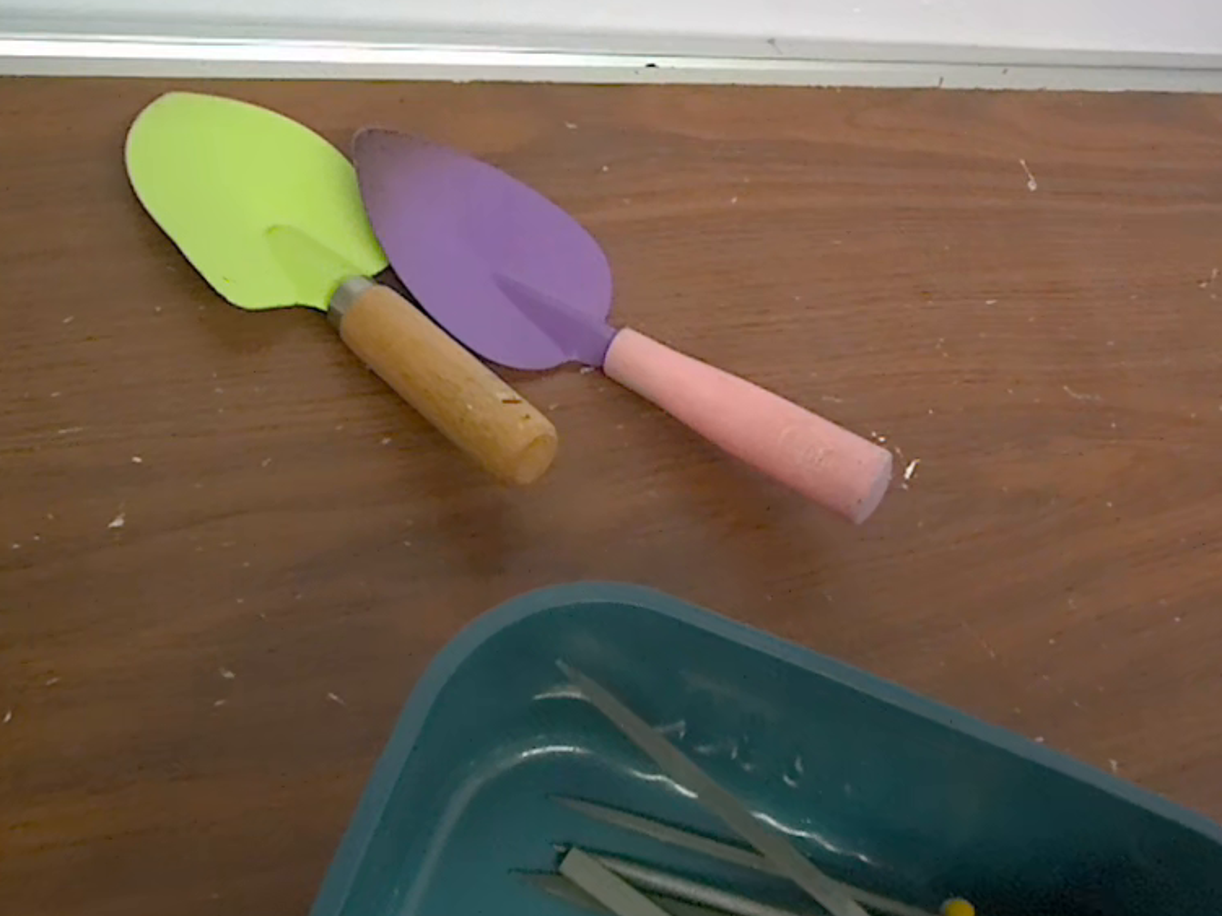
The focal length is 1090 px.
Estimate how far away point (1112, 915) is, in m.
0.316
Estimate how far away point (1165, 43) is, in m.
0.626
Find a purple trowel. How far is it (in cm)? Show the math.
Position in the image: (500, 262)
Edges: (353, 158), (802, 492)
Apparent size = √((802 − 353)² + (492 − 158)²) = 560 px
Real size ≈ 19.0 cm
Depth = focal length × real size ÷ apparent size = 1090 × 19.0 ÷ 560 = 37.0 cm
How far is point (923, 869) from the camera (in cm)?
31.6
